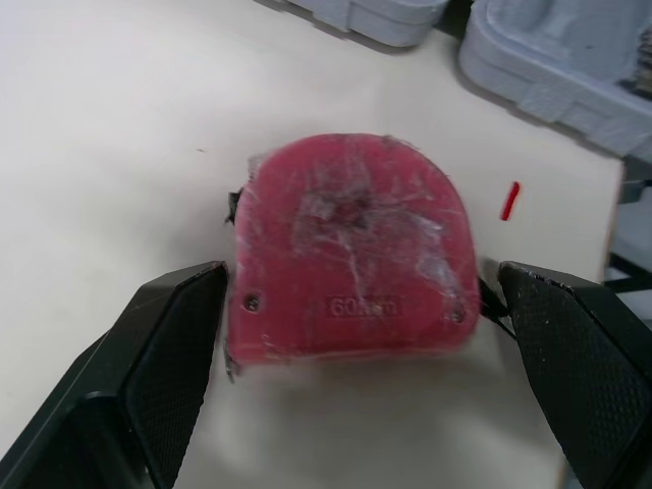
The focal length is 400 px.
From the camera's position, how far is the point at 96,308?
3.60 inches

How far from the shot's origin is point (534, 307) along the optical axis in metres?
0.086

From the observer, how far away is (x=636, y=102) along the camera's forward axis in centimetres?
11.4

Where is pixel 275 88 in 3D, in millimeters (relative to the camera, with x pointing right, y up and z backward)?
(-15, 48, -124)

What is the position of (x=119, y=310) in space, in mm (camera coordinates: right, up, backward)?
(-48, -16, -92)

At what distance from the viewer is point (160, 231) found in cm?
10.1

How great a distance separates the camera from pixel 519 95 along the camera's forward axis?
0.415 feet

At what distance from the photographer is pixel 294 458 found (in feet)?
0.275

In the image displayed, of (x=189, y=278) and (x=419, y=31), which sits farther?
(x=419, y=31)

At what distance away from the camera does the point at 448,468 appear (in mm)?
87

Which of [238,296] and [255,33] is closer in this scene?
[238,296]

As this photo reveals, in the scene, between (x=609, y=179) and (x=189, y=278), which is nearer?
(x=189, y=278)

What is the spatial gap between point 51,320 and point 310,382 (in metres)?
0.061

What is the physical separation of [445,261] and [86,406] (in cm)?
7.2

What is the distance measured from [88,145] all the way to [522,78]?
129 millimetres

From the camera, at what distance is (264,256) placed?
0.085 m

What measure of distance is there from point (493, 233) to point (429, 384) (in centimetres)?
4.8
